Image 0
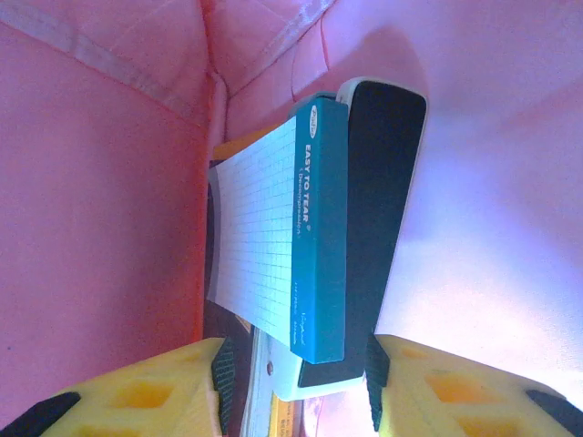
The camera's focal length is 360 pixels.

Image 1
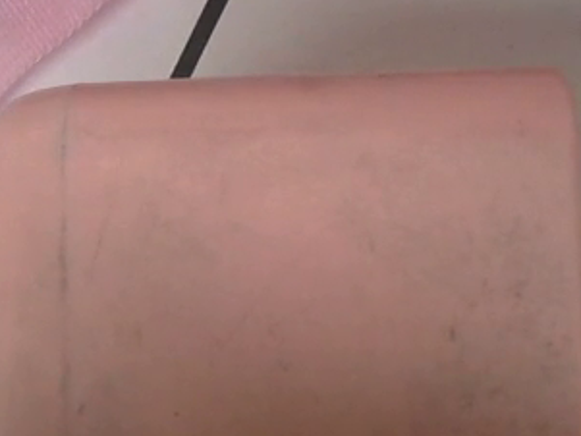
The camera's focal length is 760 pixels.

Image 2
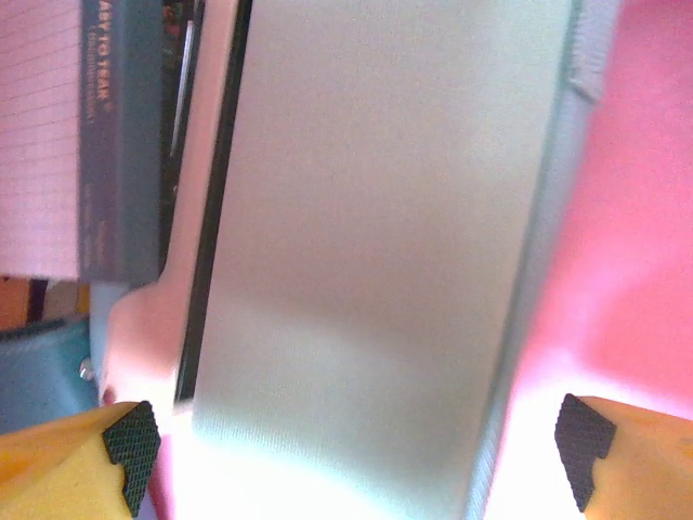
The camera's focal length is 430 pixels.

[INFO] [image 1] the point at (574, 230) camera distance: 70 millimeters.
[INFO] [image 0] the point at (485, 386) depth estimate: 65 millimeters.
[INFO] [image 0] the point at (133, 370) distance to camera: 71 millimeters.
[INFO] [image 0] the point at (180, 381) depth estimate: 68 millimeters.
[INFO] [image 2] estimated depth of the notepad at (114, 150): 110 millimeters.
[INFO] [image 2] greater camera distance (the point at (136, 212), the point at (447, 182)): The point at (136, 212).
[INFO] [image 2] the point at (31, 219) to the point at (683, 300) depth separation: 25 millimeters.
